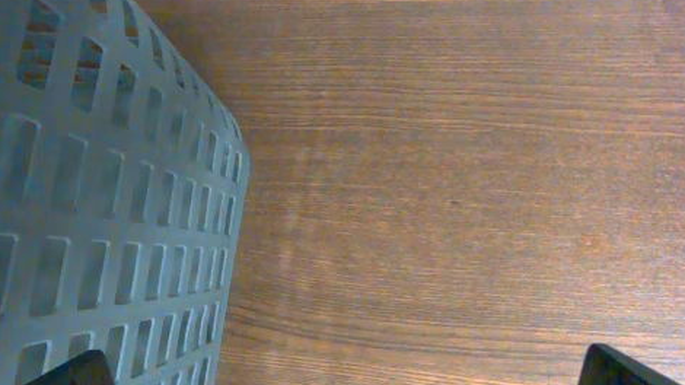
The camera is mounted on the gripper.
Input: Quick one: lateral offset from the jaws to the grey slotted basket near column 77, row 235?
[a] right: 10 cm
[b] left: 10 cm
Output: [b]
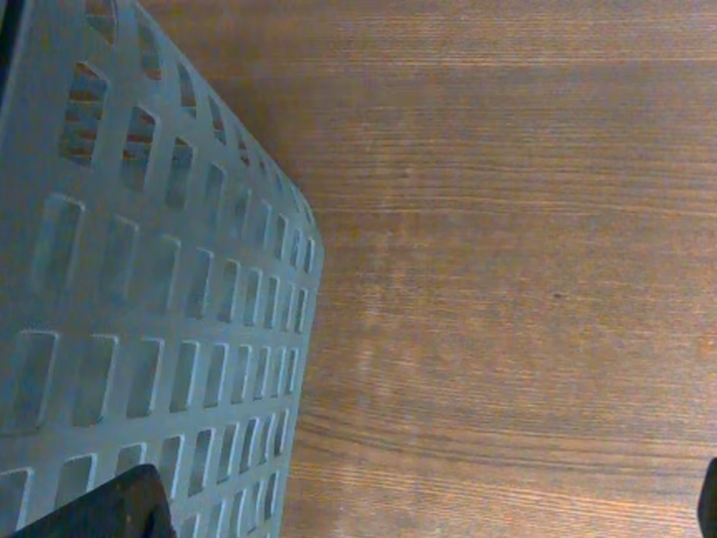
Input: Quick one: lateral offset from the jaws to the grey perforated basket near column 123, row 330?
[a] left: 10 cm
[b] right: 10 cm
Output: [a]
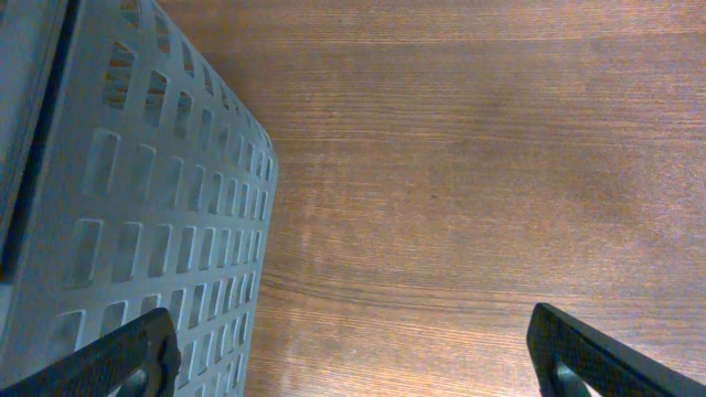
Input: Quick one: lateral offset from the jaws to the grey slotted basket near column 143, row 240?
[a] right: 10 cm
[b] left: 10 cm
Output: [b]
